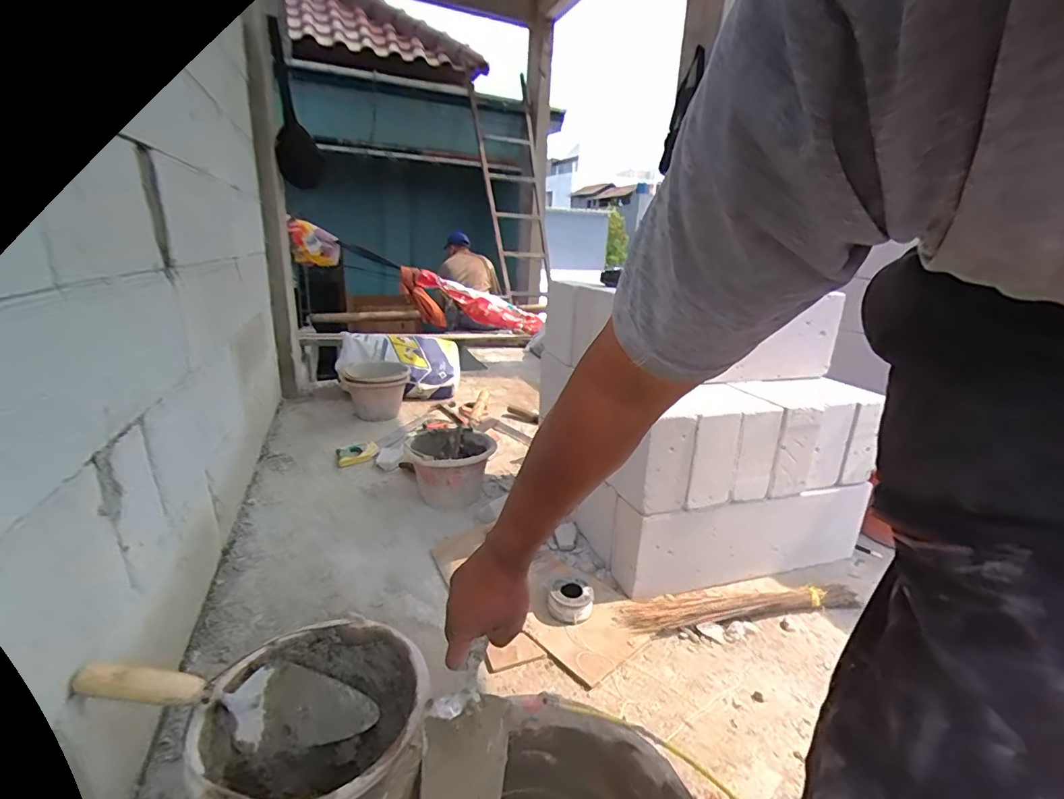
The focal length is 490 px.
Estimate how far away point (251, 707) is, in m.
0.542
